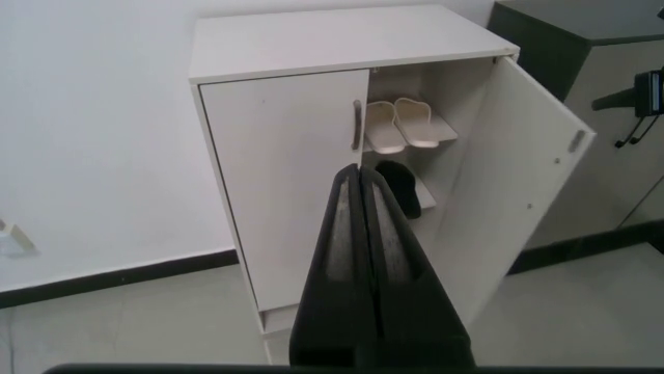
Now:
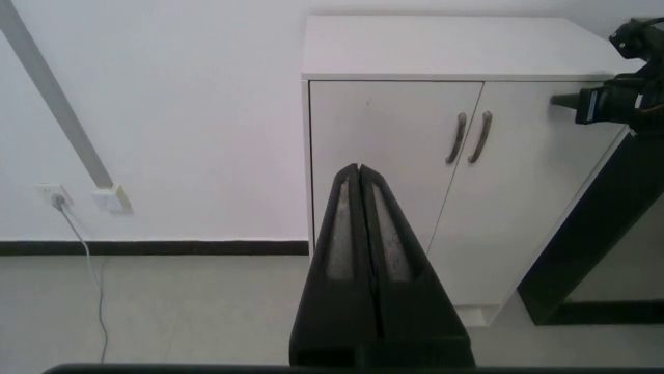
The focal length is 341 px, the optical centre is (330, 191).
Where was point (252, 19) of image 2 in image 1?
[137, 27]
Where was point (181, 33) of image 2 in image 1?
[56, 48]
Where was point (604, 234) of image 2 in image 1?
hidden
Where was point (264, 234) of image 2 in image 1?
[195, 249]
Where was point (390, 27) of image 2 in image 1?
[281, 25]
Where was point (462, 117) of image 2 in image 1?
[357, 104]
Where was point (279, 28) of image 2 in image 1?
[169, 35]
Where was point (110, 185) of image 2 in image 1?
[2, 226]
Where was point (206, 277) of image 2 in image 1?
[139, 306]
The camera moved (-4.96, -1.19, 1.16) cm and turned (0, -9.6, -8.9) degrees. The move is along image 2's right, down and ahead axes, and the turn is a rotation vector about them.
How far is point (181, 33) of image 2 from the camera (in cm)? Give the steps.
In image 1: (56, 48)
Lens distortion: small
With the camera's turn undone = (56, 48) rotated by (0, 9.6, 8.9) degrees = (161, 30)
Parallax in x = 161 - 181 = -20 px
Pixels from centre = 161 - 330 = -169 px
Depth = (focal length × move right - pixels from centre × move ahead) / parallax = (341 × (-4.96) - (-169) × 1.16) / (-20) = (-1691.36 - (-196.04)) / (-20) = -1495.32 / (-20) = 74.8 cm
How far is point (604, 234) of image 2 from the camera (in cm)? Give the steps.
In image 1: hidden, so can't triangulate
Depth ≈ 80.0 cm
